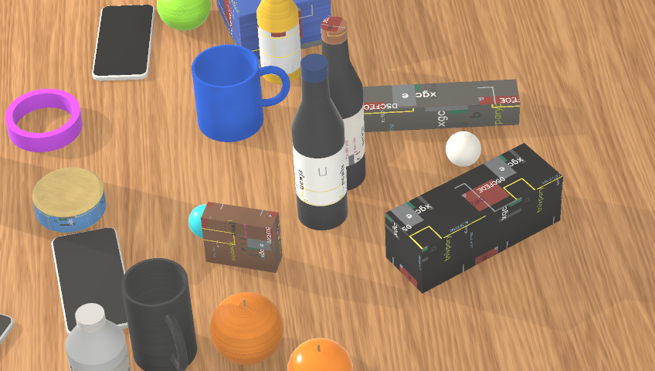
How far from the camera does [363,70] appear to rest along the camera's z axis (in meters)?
2.31

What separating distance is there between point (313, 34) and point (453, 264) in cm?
45.6

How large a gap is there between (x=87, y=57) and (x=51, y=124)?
137 millimetres

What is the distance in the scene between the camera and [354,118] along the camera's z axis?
2.07m

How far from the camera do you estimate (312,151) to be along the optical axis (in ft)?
6.60

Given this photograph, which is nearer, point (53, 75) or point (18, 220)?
point (18, 220)

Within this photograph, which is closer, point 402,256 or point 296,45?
point 402,256

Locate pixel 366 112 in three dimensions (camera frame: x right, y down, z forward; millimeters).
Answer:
(48, -90, 2197)

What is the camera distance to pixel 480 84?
2220 mm

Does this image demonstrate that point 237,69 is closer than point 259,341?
No

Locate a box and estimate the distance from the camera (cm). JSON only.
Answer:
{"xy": [473, 217], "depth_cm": 199.9}

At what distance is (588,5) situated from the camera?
2.39 metres

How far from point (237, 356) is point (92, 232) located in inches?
11.39

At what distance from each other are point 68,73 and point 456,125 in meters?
0.52

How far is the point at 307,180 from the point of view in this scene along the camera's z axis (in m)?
2.05

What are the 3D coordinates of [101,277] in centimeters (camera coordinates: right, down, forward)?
(-25.9, 10.6, 204.4)

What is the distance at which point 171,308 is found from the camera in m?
1.88

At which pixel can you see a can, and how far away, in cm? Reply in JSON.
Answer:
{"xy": [69, 199], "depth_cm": 210.1}

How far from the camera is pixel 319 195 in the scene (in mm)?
2057
